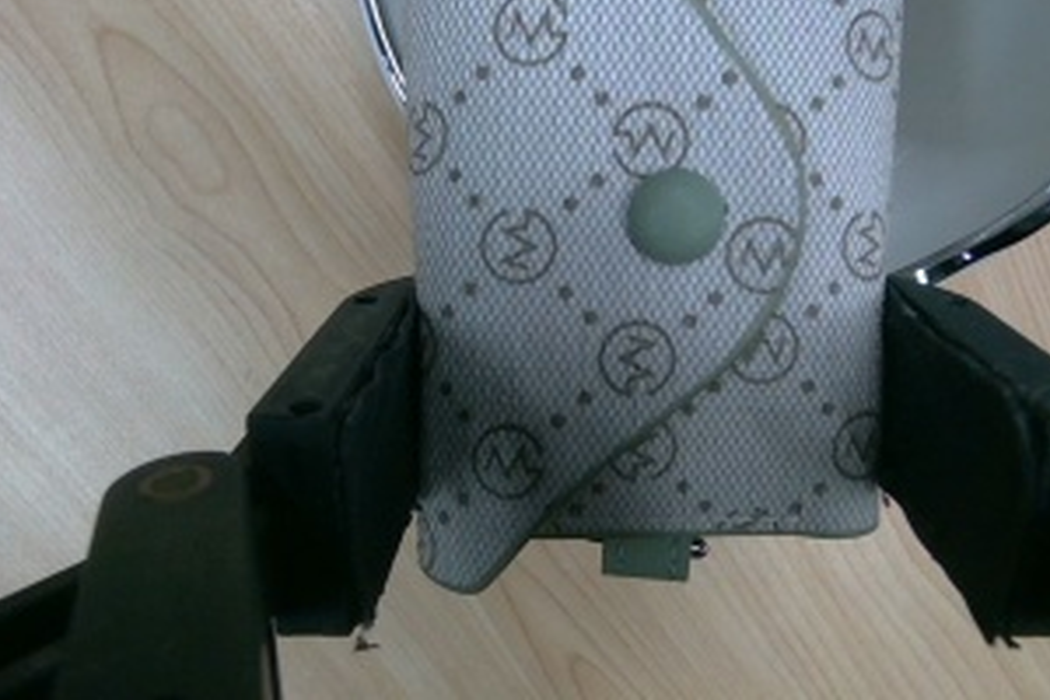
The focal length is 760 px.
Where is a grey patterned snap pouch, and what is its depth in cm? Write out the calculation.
Pixel: (642, 190)
Opposite edges: (418, 225), (883, 225)
Apparent size = 883 - 418 = 465 px
True size ≈ 4.9 cm
Distance from the camera = focal length * true size / apparent size = 760 * 4.9 / 465 = 8.0 cm
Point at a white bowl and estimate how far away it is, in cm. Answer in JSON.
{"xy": [1020, 54], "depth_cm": 12.8}
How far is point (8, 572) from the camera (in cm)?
19.8
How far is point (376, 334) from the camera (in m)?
0.077
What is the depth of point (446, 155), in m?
0.077
